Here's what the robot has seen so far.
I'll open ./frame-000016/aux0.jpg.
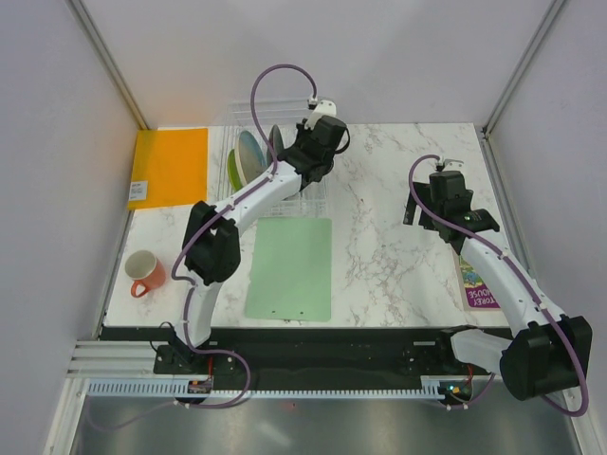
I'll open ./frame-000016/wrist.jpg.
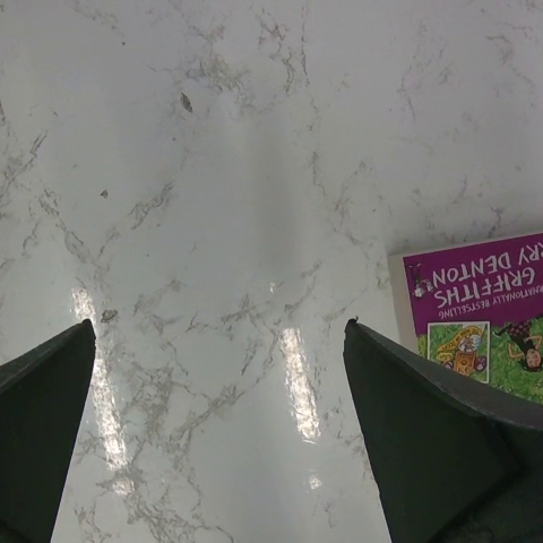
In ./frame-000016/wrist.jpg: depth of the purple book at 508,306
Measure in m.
0.264 m.
